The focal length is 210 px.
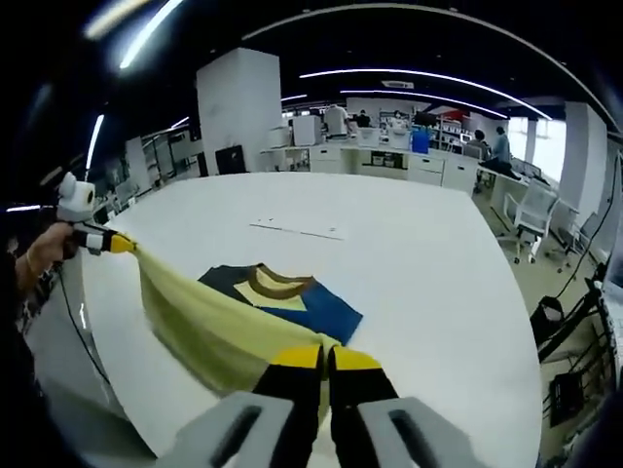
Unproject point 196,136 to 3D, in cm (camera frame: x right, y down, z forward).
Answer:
(-226.0, -202.8, 278.9)

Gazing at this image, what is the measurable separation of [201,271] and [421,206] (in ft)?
2.205

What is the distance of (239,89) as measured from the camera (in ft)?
6.872

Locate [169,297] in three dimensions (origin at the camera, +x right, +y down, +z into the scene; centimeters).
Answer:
(-19.0, 6.1, 20.1)

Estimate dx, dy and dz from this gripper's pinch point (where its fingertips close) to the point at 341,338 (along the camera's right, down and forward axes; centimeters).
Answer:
(1.6, 6.9, 13.7)

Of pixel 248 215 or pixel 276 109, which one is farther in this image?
pixel 276 109

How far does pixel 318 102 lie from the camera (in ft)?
16.378

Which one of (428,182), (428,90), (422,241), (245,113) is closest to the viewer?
(422,241)

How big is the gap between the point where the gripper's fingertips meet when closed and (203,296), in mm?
130

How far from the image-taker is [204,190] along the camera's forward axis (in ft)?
3.279

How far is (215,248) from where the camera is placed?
495mm

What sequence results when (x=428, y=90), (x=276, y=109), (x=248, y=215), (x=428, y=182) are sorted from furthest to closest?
1. (x=428, y=90)
2. (x=276, y=109)
3. (x=428, y=182)
4. (x=248, y=215)

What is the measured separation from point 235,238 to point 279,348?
45.5 cm

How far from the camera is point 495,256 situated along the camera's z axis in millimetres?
374

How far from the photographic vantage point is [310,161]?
2348mm

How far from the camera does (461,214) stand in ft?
1.859

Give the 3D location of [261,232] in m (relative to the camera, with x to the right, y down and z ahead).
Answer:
(-0.163, -0.045, 0.540)

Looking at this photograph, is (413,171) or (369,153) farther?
(369,153)

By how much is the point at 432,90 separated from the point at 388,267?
630.3cm

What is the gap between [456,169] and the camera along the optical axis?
173.9 cm

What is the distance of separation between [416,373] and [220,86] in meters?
3.653

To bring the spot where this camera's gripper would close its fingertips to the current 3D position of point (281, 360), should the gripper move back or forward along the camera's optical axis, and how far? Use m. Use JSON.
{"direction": "back", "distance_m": 0.039}

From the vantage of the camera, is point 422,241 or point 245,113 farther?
point 245,113

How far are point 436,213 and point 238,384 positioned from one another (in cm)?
66.0

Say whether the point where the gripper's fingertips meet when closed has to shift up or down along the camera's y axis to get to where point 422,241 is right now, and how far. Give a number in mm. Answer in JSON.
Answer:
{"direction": "up", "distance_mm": 74}

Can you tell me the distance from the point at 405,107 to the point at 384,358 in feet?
20.608

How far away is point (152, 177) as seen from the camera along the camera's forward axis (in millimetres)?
3871
